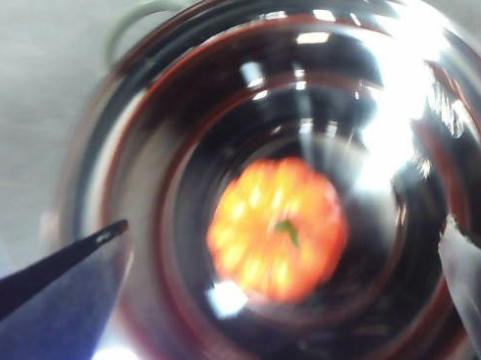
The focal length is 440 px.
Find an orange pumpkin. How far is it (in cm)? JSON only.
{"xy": [276, 238], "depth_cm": 23.3}
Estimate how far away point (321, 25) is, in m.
0.244
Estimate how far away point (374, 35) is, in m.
0.238
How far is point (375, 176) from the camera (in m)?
0.306
